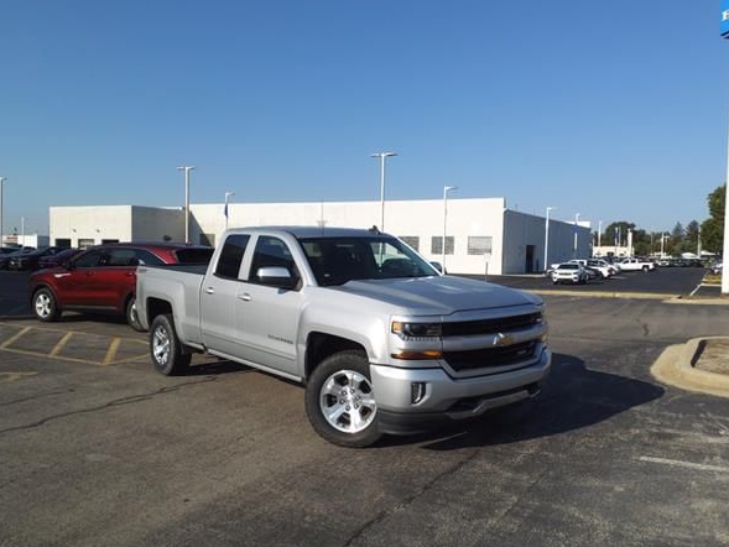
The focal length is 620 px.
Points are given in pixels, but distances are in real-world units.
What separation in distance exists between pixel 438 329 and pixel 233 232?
326 cm

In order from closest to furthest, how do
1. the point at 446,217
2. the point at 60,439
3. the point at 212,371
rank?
the point at 60,439
the point at 212,371
the point at 446,217

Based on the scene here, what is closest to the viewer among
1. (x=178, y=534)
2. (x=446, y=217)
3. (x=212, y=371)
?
(x=178, y=534)

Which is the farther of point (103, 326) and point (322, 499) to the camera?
point (103, 326)

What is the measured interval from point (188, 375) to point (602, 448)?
5.15 m

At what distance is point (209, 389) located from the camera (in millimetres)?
7424

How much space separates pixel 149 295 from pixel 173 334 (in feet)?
2.61

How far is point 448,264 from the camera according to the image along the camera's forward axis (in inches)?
2244

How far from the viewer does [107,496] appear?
4.37 metres

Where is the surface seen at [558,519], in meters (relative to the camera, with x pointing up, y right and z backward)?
(-1.54, 1.22, -3.94)

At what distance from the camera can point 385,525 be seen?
3870 millimetres

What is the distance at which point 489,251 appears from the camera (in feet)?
178

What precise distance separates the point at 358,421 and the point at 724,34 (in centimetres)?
2375

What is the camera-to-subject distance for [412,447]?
5291 millimetres

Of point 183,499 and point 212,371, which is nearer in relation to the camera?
point 183,499

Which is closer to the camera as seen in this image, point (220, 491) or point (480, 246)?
point (220, 491)

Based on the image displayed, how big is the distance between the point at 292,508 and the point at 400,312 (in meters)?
1.58

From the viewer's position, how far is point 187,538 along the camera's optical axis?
12.3 ft

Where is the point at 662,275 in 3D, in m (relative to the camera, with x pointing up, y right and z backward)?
(-0.17, 28.02, -58.60)

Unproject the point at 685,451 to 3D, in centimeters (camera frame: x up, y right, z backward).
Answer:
(-148, 267, -521)

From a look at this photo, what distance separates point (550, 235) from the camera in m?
71.1

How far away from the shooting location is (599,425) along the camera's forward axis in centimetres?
596

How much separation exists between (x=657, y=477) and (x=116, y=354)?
310 inches
